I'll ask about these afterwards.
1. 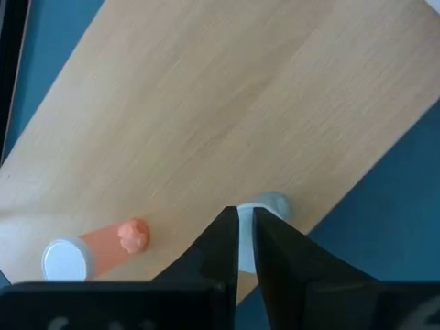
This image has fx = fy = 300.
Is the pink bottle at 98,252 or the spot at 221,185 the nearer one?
pink bottle at 98,252
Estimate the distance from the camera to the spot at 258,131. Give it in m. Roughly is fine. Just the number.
0.17
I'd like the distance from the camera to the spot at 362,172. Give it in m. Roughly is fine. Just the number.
0.16
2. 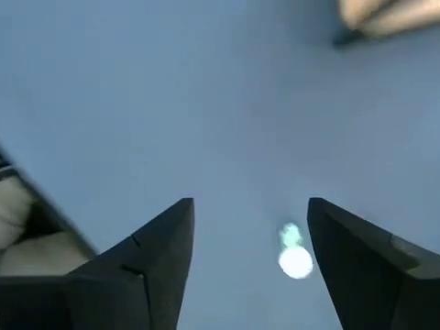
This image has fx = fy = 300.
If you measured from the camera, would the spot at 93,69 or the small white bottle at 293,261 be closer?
small white bottle at 293,261
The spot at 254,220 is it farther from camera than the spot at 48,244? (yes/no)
No
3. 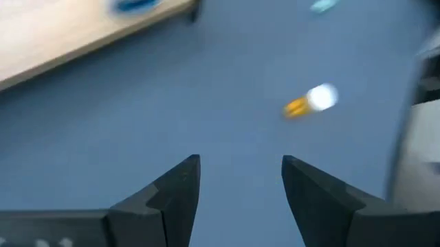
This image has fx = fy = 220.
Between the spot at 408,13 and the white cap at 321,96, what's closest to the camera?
white cap at 321,96
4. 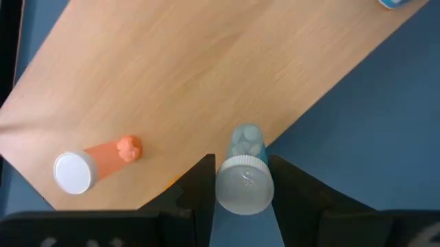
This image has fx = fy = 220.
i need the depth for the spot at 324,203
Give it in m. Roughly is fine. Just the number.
0.06
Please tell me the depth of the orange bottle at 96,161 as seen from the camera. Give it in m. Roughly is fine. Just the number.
0.14
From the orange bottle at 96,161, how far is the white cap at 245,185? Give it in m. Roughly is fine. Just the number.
0.10
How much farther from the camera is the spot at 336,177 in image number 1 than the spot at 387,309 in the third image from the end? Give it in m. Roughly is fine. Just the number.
0.10
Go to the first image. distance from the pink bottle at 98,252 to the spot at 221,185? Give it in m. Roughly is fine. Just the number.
0.08
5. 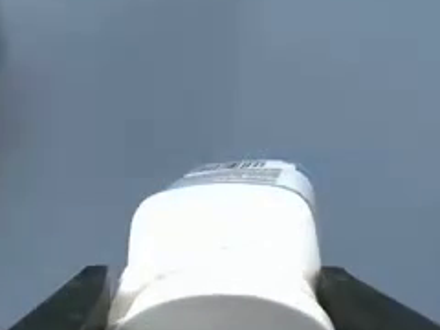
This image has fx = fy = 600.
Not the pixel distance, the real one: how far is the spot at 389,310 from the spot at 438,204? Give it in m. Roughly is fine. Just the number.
0.26
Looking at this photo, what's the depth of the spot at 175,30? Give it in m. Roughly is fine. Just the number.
0.37
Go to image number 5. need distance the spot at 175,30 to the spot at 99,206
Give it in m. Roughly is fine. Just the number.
0.13
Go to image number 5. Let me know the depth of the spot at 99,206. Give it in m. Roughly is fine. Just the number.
0.30
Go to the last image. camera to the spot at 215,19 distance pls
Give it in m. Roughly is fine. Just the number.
0.38
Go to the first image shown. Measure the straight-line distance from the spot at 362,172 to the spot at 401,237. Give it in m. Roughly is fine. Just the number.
0.07
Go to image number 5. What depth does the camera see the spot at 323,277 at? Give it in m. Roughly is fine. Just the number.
0.10
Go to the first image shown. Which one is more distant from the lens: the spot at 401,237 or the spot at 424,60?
spot at 401,237
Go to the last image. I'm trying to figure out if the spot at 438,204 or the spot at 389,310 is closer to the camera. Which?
spot at 389,310
